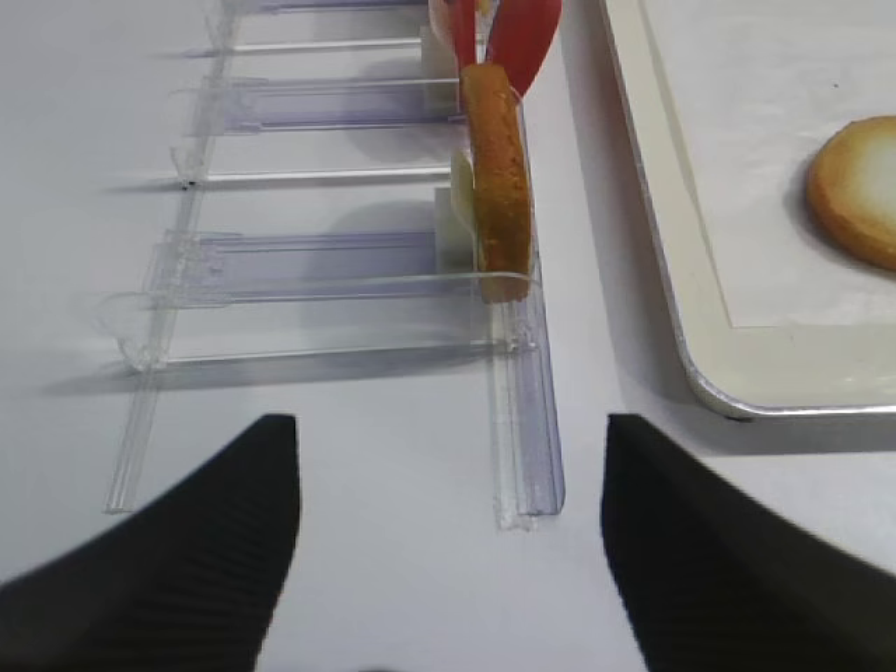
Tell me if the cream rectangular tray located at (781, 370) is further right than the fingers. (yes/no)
yes

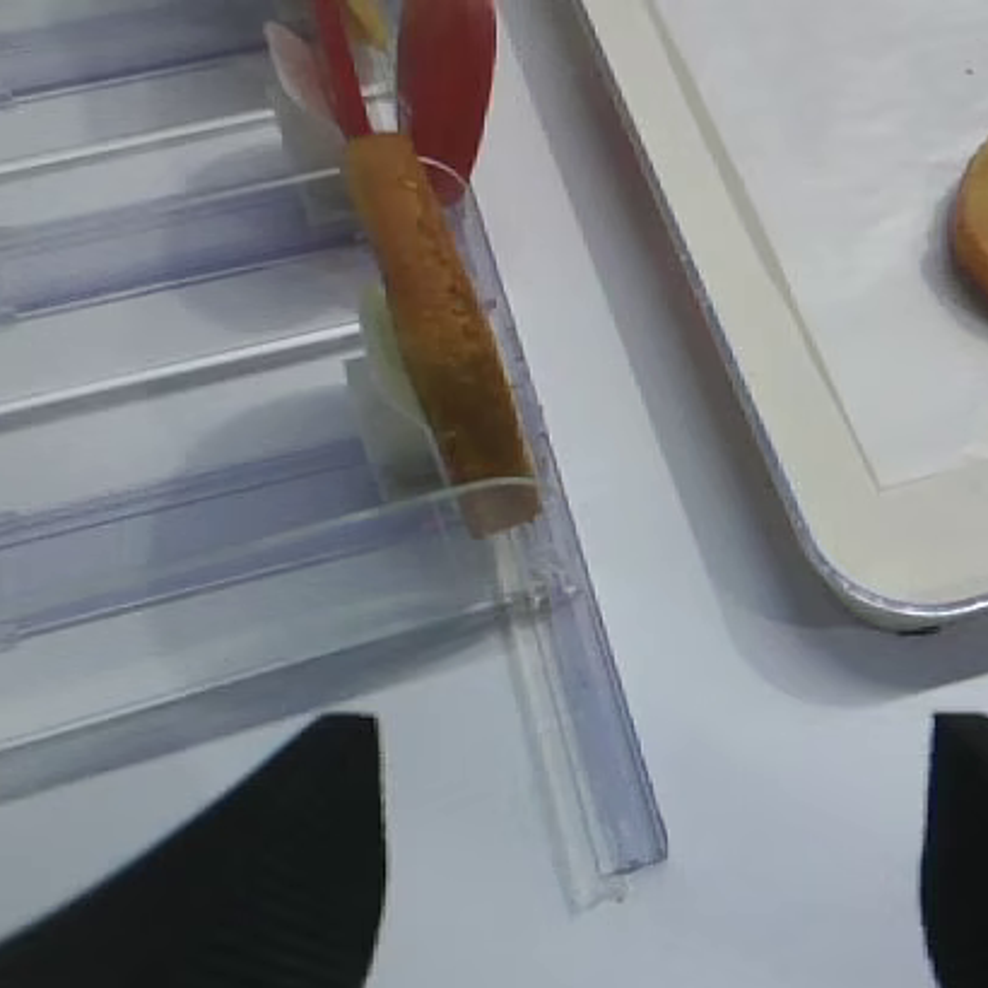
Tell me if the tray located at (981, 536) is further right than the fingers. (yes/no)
yes

